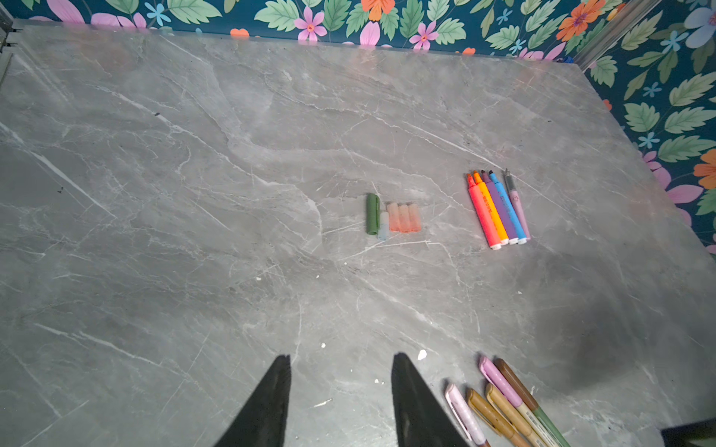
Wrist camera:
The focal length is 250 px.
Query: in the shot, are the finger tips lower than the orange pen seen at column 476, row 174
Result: Yes.
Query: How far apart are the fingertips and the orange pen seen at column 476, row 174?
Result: 413 millimeters.
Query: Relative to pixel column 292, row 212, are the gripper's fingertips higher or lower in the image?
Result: Lower.
